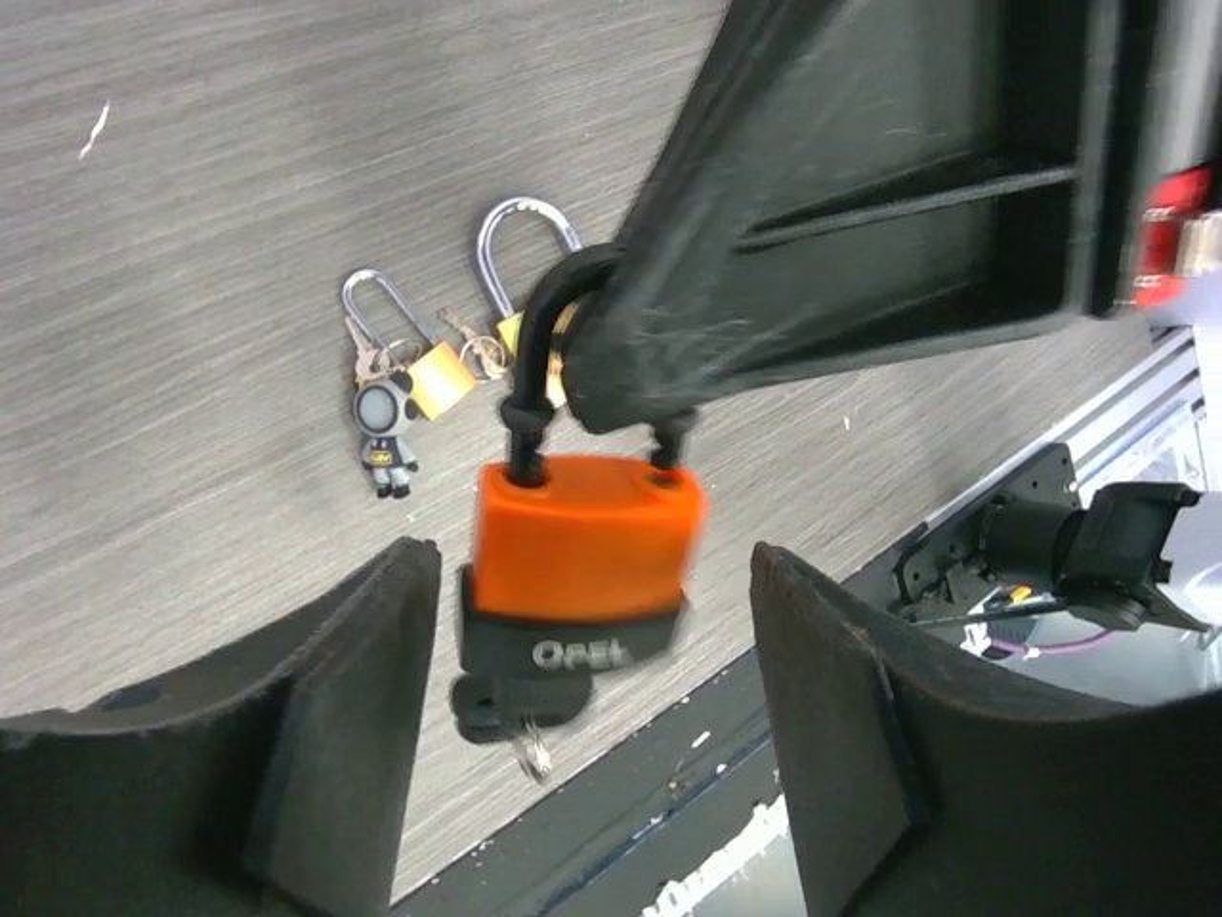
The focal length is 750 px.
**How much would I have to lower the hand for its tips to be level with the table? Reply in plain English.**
To bring its tips level with the table, the hand must descend 23.2 centimetres.

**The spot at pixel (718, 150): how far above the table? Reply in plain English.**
Measured up from the table, the spot at pixel (718, 150) is at 27.7 centimetres.

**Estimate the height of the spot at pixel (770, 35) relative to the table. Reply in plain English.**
The spot at pixel (770, 35) is 28.2 centimetres above the table.

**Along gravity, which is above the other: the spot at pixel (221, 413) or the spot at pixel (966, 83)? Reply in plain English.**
The one that's higher is the spot at pixel (966, 83).

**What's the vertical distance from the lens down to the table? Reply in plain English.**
The lens's height over the table is 36.4 centimetres.

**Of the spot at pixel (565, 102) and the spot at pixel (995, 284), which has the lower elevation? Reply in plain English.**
The one that's lower is the spot at pixel (565, 102).

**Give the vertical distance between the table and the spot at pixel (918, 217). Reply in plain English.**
The spot at pixel (918, 217) is 28.3 centimetres above the table.

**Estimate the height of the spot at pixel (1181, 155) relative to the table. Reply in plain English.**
Relative to the table, the height of the spot at pixel (1181, 155) is 30.9 centimetres.

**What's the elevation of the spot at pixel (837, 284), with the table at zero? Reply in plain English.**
The spot at pixel (837, 284) is 27.6 centimetres above the table.

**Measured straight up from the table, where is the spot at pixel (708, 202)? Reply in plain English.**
Measured up from the table, the spot at pixel (708, 202) is at 27.5 centimetres.

